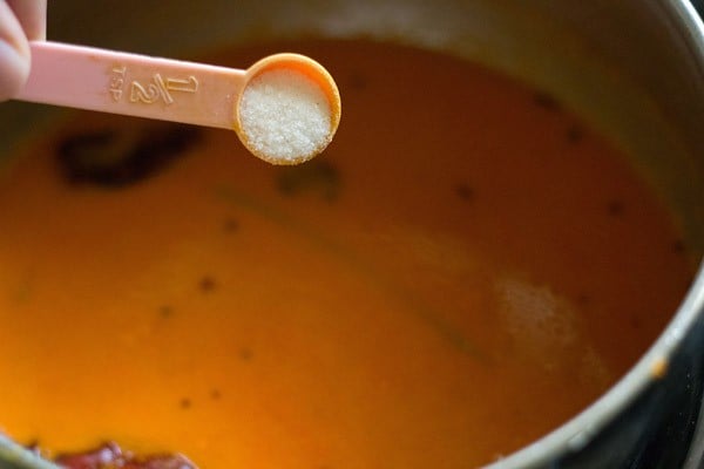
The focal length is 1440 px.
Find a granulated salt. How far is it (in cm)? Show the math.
Pixel: (285, 116)
Endpoints: (258, 75), (311, 156)
Size in pixels = √((311 − 258)² + (156 − 75)²) = 97 px
Real size ≈ 2.0 cm
Depth = focal length × real size / size in pixels = 1440 × 2.0 / 97 = 29.7 cm
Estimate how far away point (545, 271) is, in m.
0.382
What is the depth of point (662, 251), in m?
0.383
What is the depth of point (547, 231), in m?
0.391
